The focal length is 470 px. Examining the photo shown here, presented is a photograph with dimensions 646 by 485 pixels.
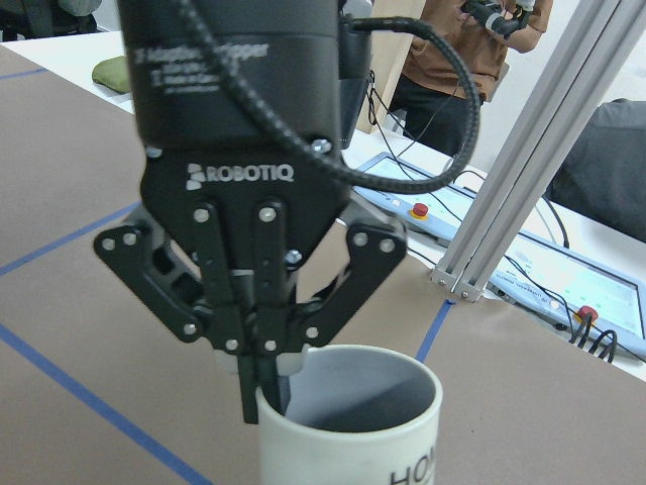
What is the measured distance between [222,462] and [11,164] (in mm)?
488

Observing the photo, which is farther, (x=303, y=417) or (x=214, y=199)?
(x=303, y=417)

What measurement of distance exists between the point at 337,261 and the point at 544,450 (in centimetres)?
30.9

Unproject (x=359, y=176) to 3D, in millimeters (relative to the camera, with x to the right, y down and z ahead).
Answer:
(12, -22, 157)

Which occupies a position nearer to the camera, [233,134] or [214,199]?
[233,134]

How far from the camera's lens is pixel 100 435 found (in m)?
0.364

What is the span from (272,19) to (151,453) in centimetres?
34.2

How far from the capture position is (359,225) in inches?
6.71

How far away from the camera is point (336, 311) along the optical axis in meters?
0.183

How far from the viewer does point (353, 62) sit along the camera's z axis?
0.875 ft

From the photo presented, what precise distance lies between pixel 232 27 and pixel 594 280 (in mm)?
926

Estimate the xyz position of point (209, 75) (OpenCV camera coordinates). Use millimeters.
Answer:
(-36, -52, 147)

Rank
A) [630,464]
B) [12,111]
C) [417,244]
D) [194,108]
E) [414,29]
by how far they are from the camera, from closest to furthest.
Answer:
[194,108] → [414,29] → [630,464] → [12,111] → [417,244]

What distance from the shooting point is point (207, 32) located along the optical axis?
14.1 centimetres

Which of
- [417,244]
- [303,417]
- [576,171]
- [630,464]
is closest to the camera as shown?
[303,417]

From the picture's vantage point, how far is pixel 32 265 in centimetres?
48.2

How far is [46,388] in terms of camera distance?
38.3cm

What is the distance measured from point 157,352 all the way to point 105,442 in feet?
0.305

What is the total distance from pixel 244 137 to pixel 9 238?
18.48 inches

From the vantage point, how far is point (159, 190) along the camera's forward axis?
178 mm

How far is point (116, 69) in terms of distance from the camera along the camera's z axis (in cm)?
108.6

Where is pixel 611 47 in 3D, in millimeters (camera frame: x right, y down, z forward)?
(261, -175, 423)

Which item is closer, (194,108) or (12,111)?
(194,108)
